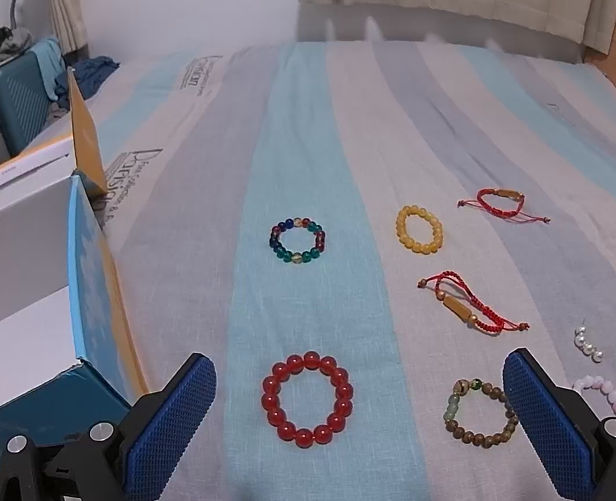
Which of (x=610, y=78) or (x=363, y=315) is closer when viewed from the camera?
(x=363, y=315)

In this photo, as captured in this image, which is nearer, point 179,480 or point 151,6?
point 179,480

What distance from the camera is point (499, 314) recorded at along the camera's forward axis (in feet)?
0.952

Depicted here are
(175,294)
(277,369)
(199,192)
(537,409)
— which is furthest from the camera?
(199,192)

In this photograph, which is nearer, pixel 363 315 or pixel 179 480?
pixel 179 480

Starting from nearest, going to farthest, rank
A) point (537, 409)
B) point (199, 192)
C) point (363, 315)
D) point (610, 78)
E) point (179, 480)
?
point (537, 409) → point (179, 480) → point (363, 315) → point (199, 192) → point (610, 78)

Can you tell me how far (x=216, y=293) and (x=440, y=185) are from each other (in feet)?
1.055

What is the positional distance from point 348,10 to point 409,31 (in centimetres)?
24.0

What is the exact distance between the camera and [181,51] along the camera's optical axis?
1.046m

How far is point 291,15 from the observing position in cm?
104.3

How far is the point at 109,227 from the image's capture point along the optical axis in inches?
16.32

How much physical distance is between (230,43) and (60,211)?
3.441 feet

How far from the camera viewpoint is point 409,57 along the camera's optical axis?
37.13 inches

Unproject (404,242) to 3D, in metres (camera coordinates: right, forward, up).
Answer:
(0.102, 0.367, 0.009)

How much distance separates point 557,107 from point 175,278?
1032 mm

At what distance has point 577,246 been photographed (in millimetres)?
350

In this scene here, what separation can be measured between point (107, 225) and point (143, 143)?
27.9 centimetres

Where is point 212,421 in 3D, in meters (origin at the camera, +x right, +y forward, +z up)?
(-0.075, 0.239, -0.126)

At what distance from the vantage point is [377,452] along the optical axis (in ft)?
0.710

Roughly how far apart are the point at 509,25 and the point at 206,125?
121.1cm

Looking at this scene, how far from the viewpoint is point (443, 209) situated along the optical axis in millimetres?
412

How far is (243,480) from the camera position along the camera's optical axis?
0.675 ft

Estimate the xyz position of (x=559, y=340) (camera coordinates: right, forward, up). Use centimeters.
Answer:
(23.1, 26.2, -8.4)
